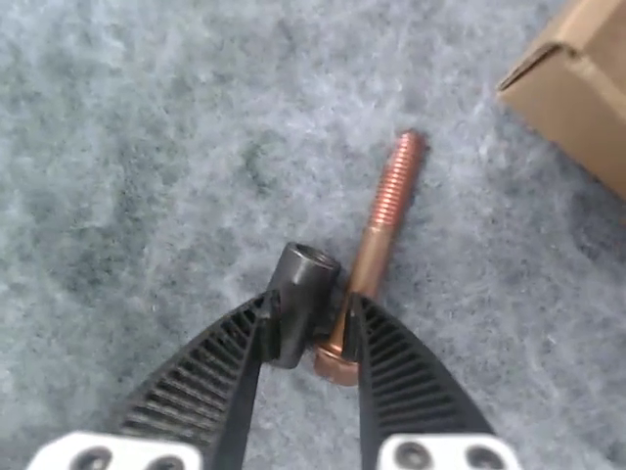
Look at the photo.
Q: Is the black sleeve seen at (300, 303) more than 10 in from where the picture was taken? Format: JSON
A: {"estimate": false}
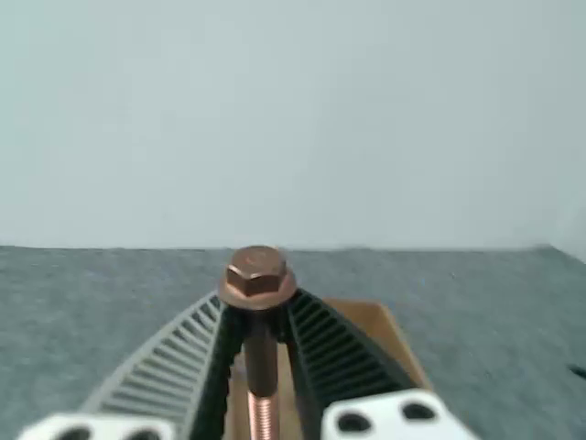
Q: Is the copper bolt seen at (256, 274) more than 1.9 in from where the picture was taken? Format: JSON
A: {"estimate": true}
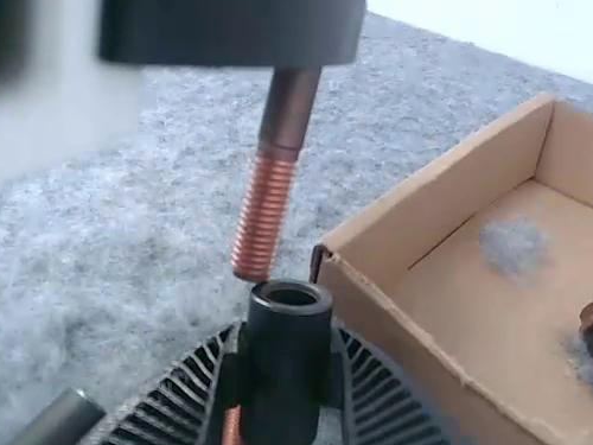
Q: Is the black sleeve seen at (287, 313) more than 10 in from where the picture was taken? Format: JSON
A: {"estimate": false}
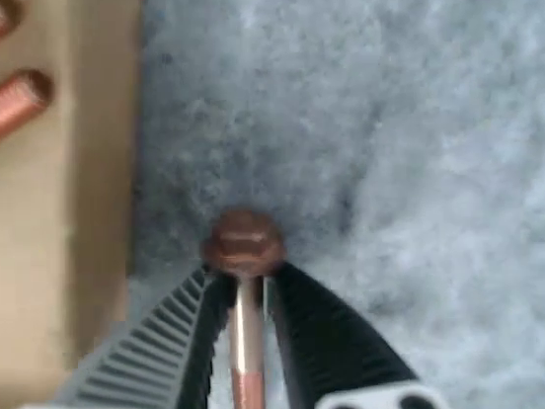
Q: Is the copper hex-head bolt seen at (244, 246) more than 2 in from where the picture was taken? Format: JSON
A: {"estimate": true}
